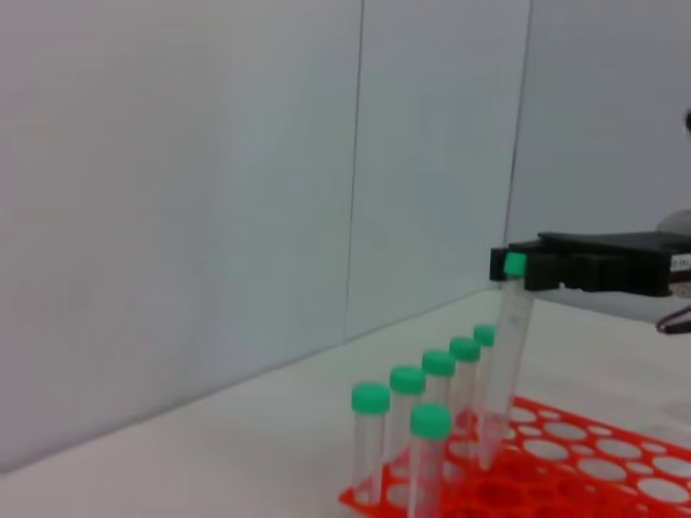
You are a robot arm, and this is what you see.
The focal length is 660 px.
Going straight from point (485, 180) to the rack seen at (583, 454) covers 54 centimeters.
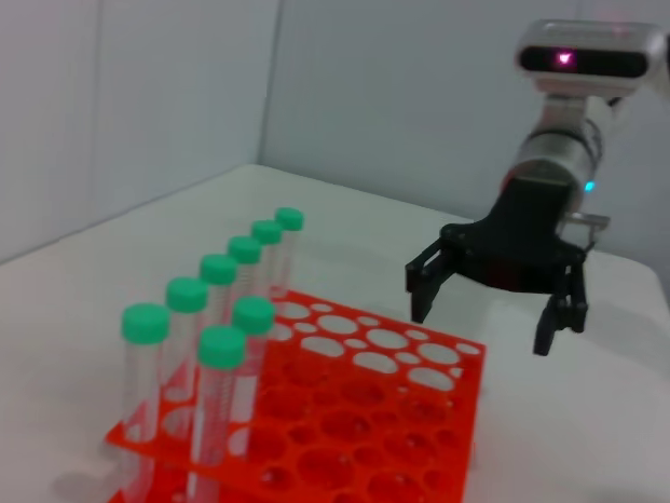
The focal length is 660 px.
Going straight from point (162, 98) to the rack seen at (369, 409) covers 46 centimeters.
